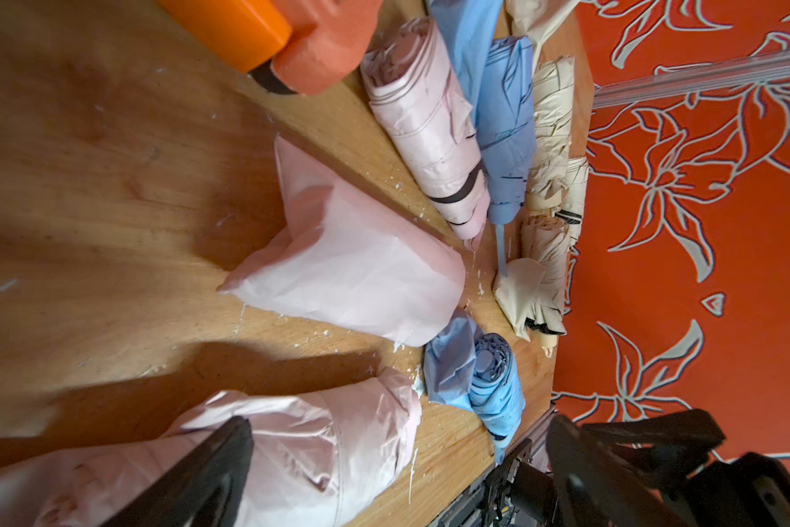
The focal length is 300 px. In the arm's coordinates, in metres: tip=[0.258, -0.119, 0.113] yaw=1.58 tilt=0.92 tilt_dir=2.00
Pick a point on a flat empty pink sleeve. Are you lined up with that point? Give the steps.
Flat empty pink sleeve: pixel (349, 270)
Where the gripper would land, going straight down: (255, 347)
Offset right in the image ≈ 0.026 m
Offset up in the image ≈ 0.039 m
Image right, in the arm's axes = (cos(yaw), sin(yaw)) = (cos(1.58), sin(1.58)) = (-0.009, 1.000)
Image up, in the arm's axes = (-sin(yaw), cos(yaw)) = (-1.000, -0.009)
Move = offset right · image right + offset up · image up = 0.026 · (-0.009, 1.000) + 0.039 · (-1.000, -0.009) = (-0.039, 0.026) m
Target = tip + move = (0.258, -0.119) + (-0.039, 0.026) = (0.219, -0.093) m
Length of the move = √((-0.039)² + 0.026²) = 0.047 m
Lined up (within 0.02 m)? 0.047 ≥ 0.02, so no
